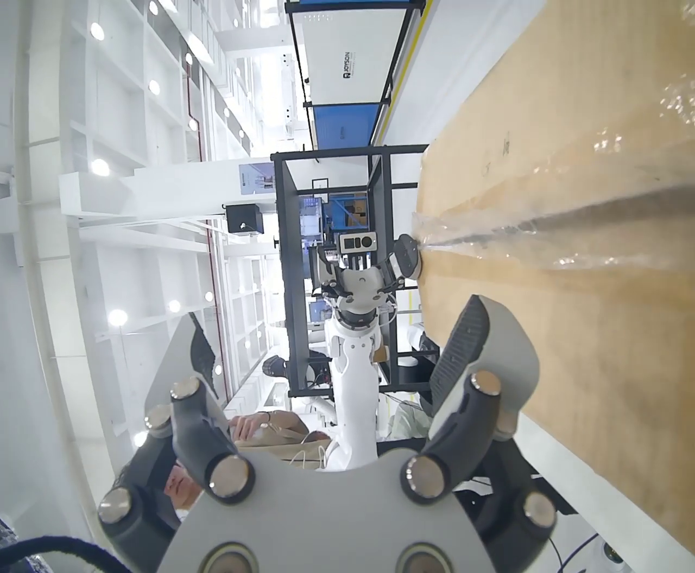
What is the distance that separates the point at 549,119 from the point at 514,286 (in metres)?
0.096

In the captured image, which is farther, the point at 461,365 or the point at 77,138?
the point at 77,138

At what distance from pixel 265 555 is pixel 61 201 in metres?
4.367

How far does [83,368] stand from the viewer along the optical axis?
9.482 feet

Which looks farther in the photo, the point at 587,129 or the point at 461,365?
the point at 587,129

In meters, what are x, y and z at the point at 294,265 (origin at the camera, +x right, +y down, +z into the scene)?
(-0.147, -0.056, 0.862)

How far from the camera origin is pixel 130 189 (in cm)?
342.8

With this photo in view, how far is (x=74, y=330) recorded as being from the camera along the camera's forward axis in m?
2.866

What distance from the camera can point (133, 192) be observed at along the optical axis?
3.436 meters

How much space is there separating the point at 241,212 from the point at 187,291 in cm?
207.2

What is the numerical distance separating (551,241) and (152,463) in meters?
0.187

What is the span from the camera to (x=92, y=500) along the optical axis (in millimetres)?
2879

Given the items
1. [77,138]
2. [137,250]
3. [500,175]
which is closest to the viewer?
[500,175]

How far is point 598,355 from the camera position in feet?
0.354

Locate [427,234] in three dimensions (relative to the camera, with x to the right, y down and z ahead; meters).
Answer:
(0.105, -0.057, 0.306)

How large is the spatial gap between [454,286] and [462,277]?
0.76 inches

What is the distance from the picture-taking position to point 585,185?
10.8 cm

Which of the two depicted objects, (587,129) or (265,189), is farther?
(265,189)

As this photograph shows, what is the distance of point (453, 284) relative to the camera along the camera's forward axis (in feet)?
0.857

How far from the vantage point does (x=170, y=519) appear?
6.1cm

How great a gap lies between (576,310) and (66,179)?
4.347 m

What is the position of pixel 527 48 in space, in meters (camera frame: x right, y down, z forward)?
(0.109, -0.136, 0.135)

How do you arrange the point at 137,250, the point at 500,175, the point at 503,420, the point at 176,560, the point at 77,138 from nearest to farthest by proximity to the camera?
the point at 176,560
the point at 503,420
the point at 500,175
the point at 77,138
the point at 137,250
